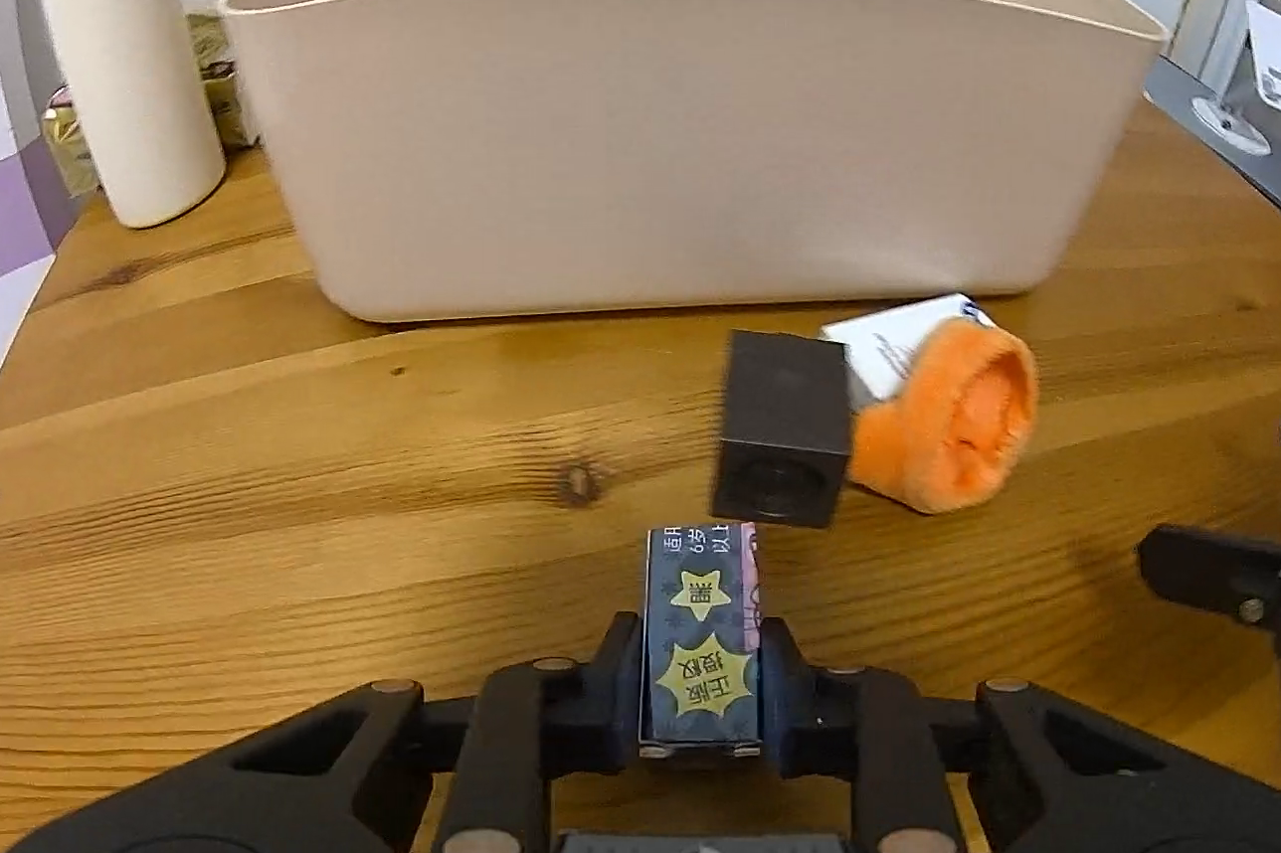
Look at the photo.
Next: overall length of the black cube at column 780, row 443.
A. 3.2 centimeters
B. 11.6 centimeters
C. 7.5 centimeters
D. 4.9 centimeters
D
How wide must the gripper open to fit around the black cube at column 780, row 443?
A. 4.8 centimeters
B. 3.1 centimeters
B
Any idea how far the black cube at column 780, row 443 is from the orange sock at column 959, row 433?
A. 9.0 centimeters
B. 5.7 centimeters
B
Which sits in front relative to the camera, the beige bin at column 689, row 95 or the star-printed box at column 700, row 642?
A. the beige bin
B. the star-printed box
B
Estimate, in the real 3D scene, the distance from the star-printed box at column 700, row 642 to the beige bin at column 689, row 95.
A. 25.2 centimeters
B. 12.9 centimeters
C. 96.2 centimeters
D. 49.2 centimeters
B
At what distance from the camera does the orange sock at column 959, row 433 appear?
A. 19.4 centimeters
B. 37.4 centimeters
A
